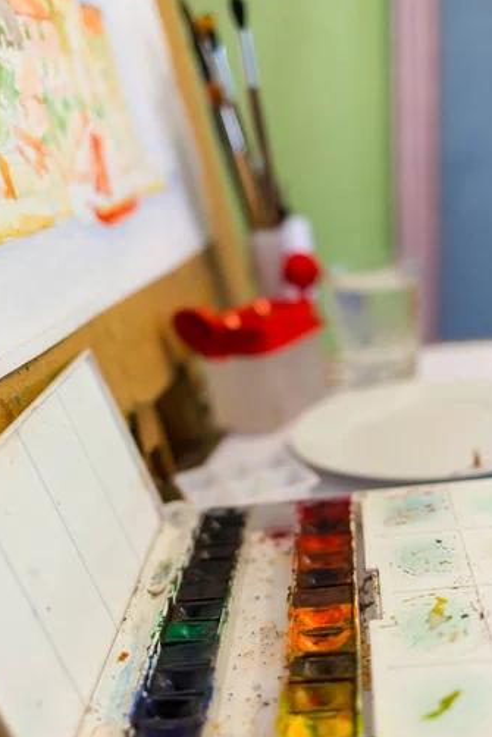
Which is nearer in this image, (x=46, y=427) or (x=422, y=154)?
(x=46, y=427)

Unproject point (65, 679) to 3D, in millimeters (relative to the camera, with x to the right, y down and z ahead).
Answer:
(-89, 153, 393)

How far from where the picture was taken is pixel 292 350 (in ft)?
2.58

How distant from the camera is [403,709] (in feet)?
1.18

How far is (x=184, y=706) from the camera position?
0.40 m

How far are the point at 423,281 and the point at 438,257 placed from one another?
40 mm

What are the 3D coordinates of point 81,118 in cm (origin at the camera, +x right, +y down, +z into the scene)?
(-14, -21, 66)

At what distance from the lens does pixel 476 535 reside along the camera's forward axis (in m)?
0.48

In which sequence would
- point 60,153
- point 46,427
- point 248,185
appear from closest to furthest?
point 46,427 → point 60,153 → point 248,185

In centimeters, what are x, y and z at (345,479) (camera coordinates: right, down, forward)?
(8, 9, 66)

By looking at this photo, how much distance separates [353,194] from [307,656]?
0.88 meters

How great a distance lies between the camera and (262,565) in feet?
1.67

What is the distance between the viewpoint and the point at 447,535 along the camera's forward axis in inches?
18.9

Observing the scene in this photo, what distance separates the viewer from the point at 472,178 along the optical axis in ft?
3.81

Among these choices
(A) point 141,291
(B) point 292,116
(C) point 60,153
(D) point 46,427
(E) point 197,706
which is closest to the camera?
(E) point 197,706

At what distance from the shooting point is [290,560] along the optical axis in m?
0.51

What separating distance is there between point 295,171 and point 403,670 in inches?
35.0

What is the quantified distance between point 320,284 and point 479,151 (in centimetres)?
37

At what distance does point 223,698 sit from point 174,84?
27.8 inches

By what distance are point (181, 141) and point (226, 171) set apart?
123 millimetres

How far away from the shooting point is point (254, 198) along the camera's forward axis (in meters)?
0.92

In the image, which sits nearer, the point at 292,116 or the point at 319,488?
the point at 319,488

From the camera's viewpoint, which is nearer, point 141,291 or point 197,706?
point 197,706
